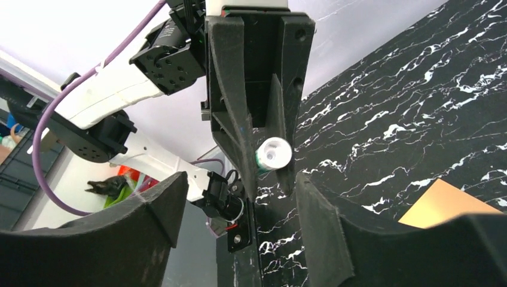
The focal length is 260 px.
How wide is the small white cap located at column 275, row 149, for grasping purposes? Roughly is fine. The physical width of the small white cap located at column 275, row 149 comes out to 22 millimeters.
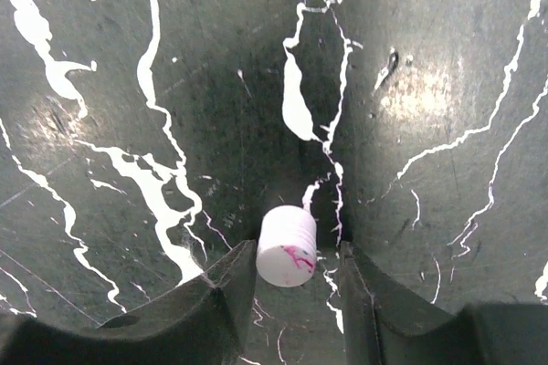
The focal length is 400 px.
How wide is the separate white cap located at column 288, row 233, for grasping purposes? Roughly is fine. The physical width of the separate white cap located at column 288, row 233 comes out to 19 millimeters.
